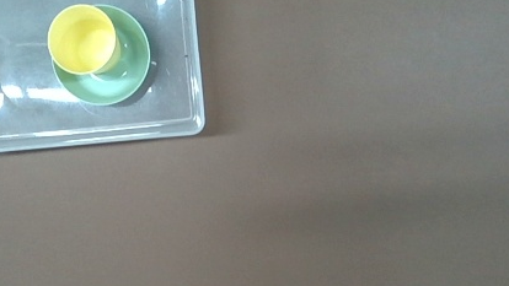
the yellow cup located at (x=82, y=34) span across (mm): 77
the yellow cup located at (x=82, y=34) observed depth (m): 0.547
